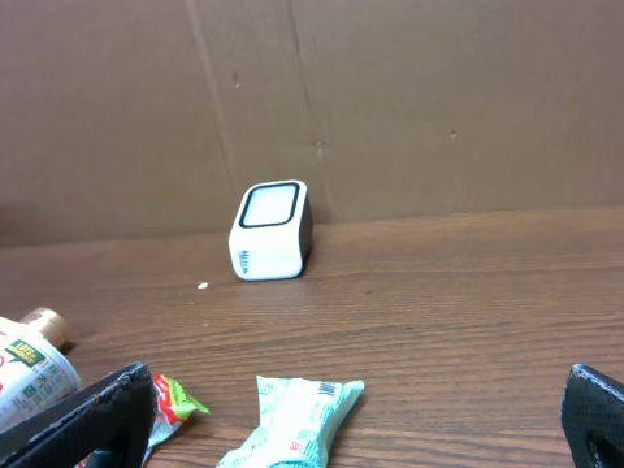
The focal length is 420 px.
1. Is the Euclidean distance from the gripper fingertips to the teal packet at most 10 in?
yes
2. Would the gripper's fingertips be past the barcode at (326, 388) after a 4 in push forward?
no
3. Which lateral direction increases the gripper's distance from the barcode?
right
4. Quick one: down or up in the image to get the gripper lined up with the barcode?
down
